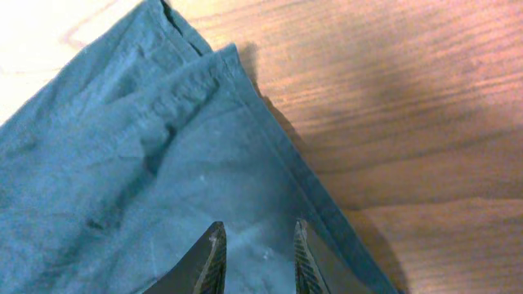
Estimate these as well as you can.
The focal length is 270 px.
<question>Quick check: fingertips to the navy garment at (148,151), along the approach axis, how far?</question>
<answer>roughly 12.4 centimetres</answer>
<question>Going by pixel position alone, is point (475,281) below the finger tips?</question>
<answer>yes</answer>
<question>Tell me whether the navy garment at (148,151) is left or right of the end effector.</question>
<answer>left</answer>
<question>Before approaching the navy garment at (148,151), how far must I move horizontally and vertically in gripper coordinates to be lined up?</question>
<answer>9.2 centimetres to the left and 2.3 centimetres down</answer>
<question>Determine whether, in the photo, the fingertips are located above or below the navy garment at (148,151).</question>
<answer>below</answer>
